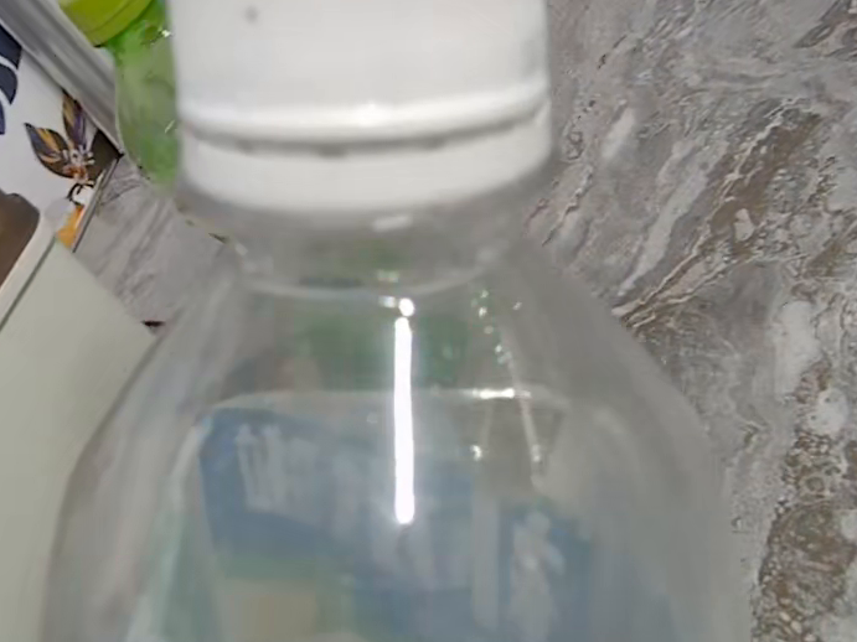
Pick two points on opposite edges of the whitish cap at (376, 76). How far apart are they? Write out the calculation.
Physical span ≈ 3.1 cm
Opposite edges: (175, 87), (550, 67)
Apparent span = √((550 - 175)² + (87 - 67)²) = 376 px
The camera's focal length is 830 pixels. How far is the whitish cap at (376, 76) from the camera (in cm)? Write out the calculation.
Distance from the camera = focal length × physical span / apparent span = 830 × 3.1 / 376 = 6.8 cm
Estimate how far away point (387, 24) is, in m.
0.062
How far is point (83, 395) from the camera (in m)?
0.414
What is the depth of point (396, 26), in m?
0.062
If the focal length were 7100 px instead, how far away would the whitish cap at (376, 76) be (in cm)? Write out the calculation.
Distance from the camera = focal length × physical span / apparent span = 7100 × 3.1 / 376 = 58.5 cm
